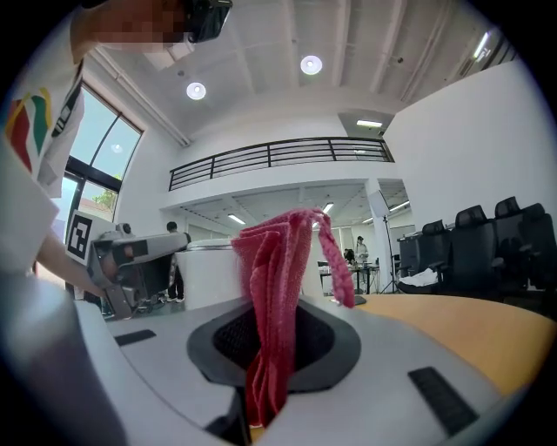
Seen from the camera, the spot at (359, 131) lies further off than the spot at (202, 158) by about 83 cm.
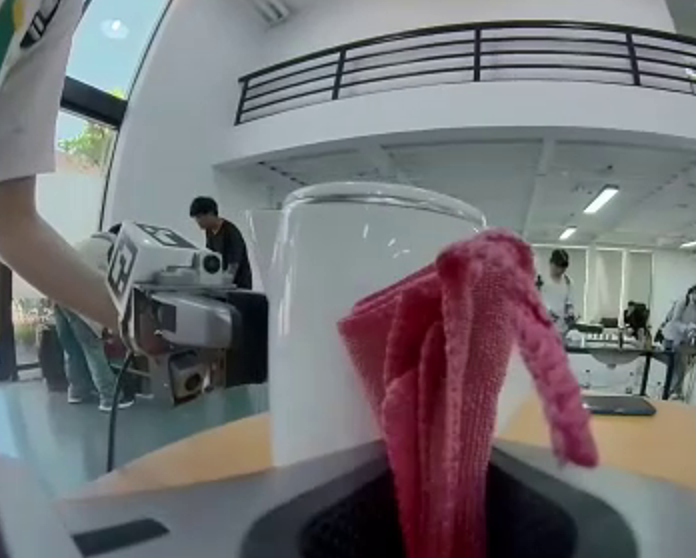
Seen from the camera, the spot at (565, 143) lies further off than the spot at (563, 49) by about 44 cm.
